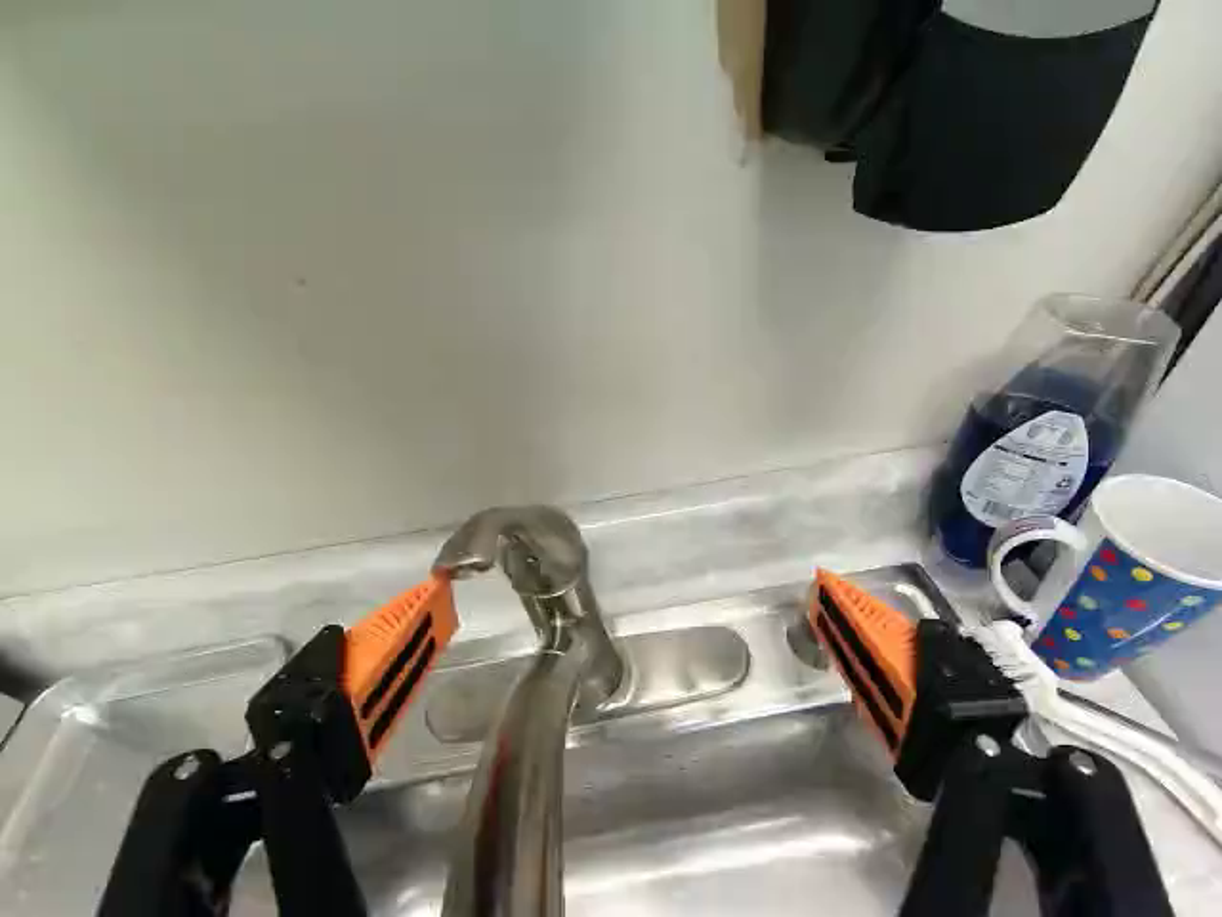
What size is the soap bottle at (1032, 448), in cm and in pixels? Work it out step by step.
Actual size ≈ 21.1 cm
Opposite edges: (966, 566), (1117, 300)
Size in the image = sqrt((1117 - 966)^2 + (566 - 300)^2) = 306 px
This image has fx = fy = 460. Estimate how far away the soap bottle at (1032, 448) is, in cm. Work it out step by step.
Distance from the camera = focal length * actual size / size in the image = 460 * 21.1 / 306 = 31.7 cm
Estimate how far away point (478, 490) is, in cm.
35.9
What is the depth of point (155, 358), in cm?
25.5
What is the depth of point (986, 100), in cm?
14.6
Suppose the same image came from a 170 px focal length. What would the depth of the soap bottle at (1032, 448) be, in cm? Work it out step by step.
Distance from the camera = focal length * actual size / size in the image = 170 * 21.1 / 306 = 11.7 cm
